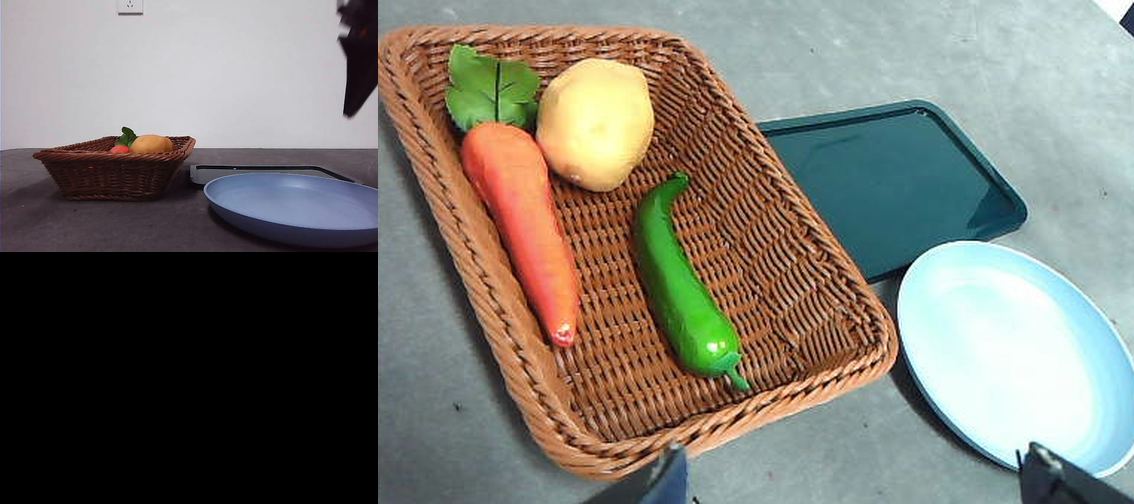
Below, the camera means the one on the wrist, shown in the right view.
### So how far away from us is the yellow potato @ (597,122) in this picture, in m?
0.383 m

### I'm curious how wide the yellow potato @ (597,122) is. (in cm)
6.4 cm

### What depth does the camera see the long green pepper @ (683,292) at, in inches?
14.4 in

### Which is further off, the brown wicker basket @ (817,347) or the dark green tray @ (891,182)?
the dark green tray

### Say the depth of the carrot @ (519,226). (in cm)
35.2 cm

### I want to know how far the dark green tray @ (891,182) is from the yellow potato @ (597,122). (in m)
0.250 m

